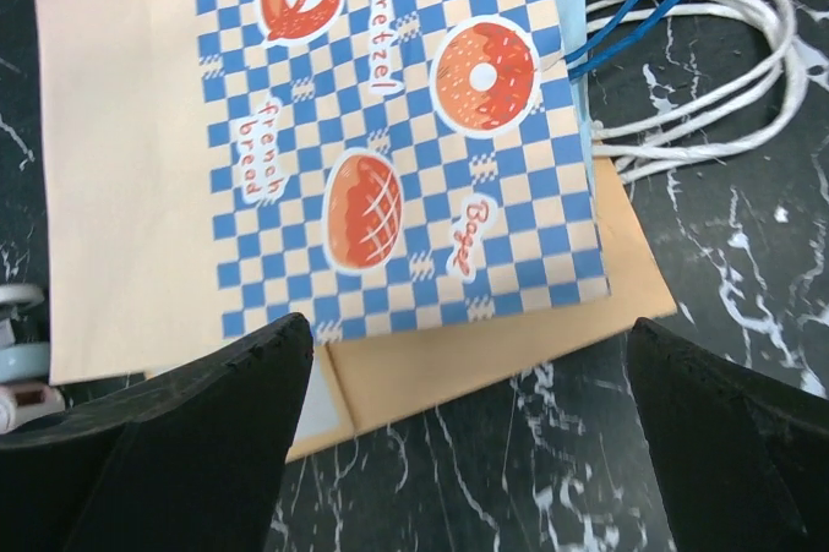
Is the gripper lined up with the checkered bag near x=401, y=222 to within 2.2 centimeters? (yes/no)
No
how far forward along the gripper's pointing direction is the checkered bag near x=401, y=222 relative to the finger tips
About 0.08 meters
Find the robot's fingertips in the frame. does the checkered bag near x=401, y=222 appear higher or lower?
Higher
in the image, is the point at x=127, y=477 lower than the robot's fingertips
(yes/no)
Yes
